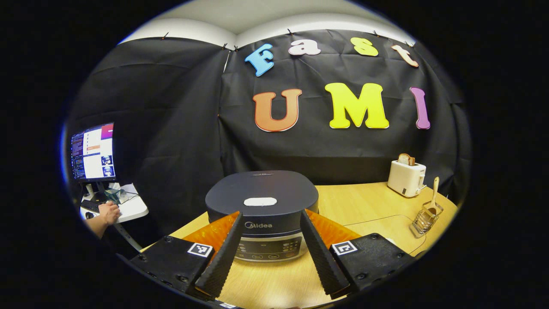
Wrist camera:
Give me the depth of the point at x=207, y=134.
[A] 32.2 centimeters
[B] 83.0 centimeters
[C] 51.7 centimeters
[B]
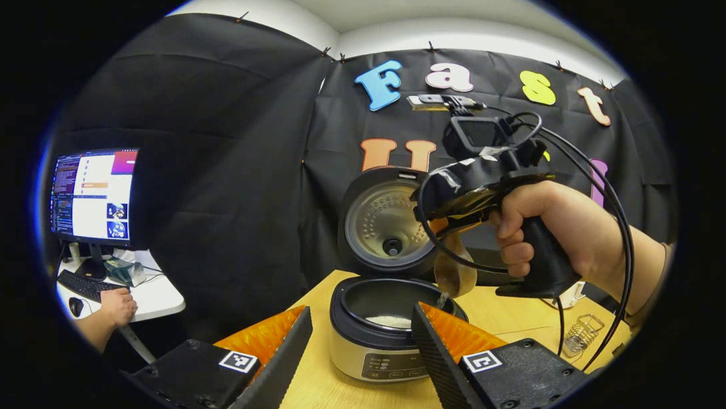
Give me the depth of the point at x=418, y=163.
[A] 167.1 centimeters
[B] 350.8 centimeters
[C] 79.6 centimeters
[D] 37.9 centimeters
[C]
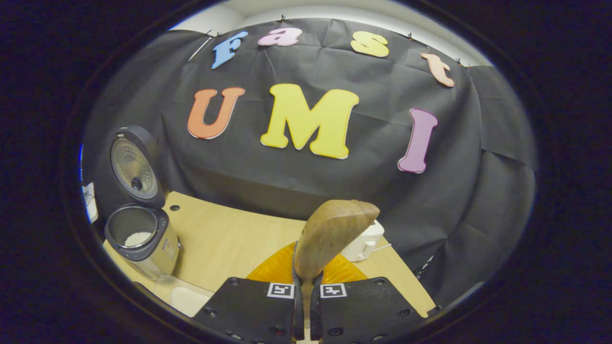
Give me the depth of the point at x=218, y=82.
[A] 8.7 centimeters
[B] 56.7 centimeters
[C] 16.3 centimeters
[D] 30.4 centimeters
[B]
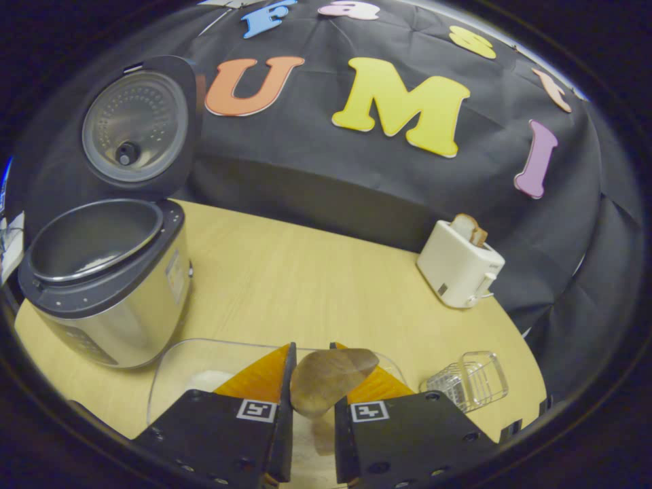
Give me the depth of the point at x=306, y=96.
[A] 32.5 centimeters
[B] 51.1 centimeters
[B]
